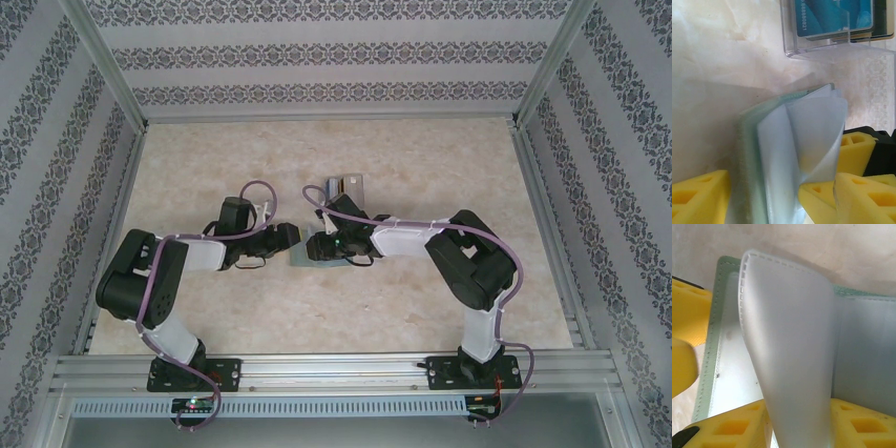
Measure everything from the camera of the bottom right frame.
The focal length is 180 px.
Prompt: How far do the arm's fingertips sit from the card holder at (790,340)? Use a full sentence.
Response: Measured at the fingertips, my distance to the card holder at (790,340) is 39 mm.

